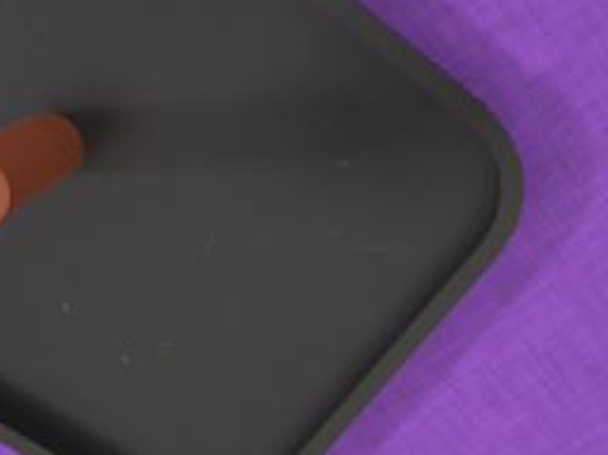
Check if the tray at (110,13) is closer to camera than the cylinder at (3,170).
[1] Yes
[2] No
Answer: 2
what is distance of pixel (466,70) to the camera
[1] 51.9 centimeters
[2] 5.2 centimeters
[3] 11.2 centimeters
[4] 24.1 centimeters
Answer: 4
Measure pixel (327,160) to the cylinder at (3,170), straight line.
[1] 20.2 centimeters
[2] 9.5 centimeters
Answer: 2
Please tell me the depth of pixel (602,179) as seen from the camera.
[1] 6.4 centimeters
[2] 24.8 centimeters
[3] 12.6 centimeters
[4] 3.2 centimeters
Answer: 2
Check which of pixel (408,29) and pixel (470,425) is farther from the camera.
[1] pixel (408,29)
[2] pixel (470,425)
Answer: 2
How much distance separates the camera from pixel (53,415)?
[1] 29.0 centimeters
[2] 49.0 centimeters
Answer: 1
